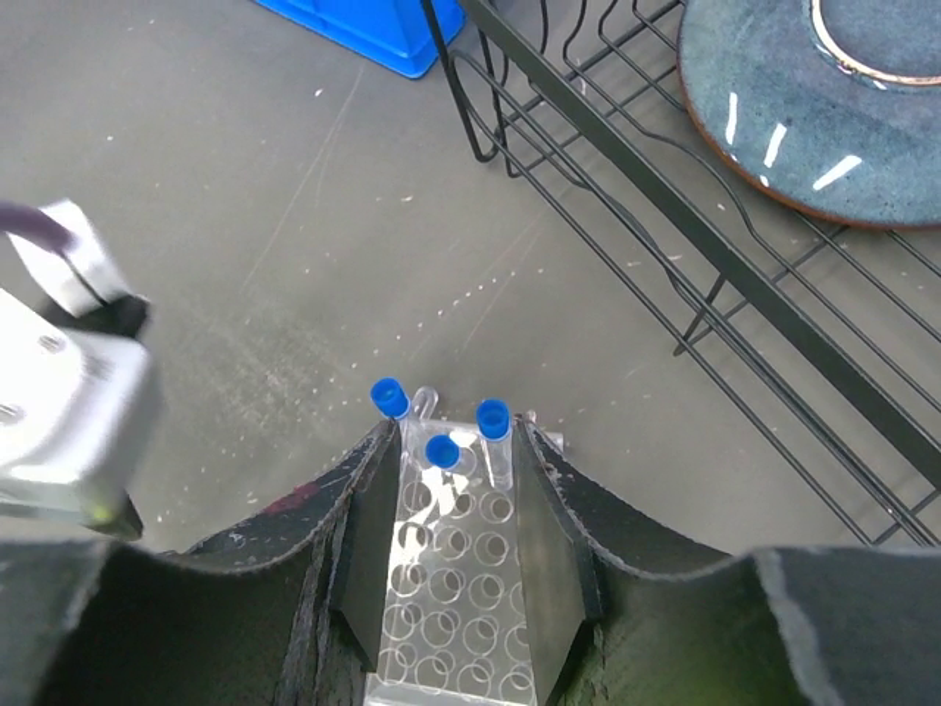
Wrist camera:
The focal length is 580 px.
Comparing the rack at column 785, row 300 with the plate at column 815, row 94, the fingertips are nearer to the rack.
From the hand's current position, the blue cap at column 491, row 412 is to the right.
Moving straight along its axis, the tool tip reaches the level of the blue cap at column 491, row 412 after 49 mm.
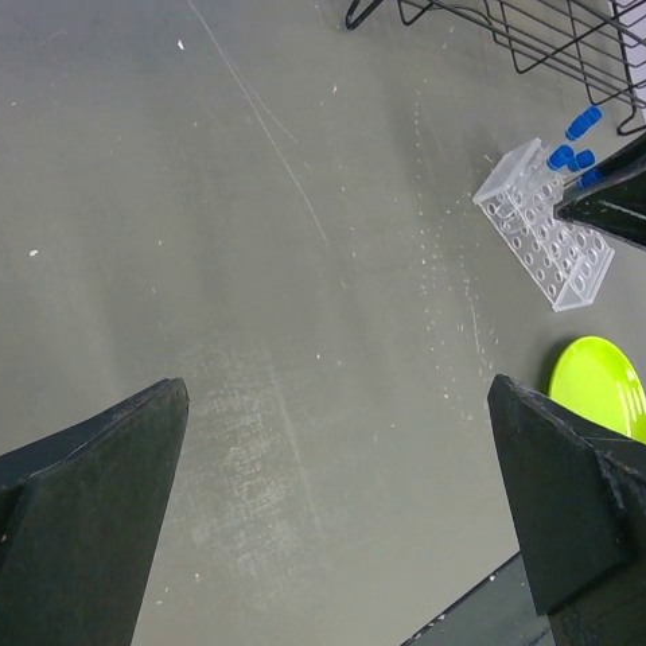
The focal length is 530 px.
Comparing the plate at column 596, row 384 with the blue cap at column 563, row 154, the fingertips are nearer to the blue cap.
